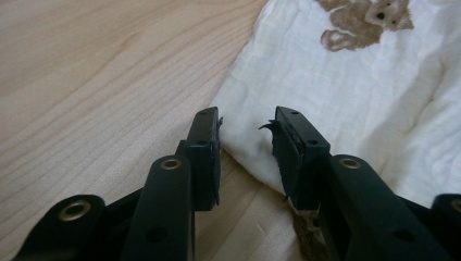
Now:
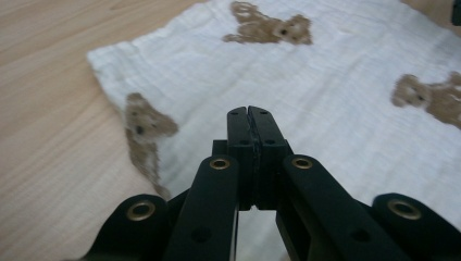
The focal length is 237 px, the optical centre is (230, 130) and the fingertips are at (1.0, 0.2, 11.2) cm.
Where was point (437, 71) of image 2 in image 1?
out of view
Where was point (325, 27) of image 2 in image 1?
[424, 1]
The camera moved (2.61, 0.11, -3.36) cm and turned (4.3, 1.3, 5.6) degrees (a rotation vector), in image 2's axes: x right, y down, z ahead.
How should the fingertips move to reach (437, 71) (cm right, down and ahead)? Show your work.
In image 1: out of view, so can't triangulate
Depth by eye ~ 21.3 cm
Right of the camera ~ 18.8 cm
Down from the camera ~ -5.4 cm
From the fingertips = (right, down, depth) - fingertips = (18.8, -5.4, 21.3) - (1.0, 0.2, 11.2) = (17.8, -5.6, 10.1) cm
Is that point where the fingertips would close? no
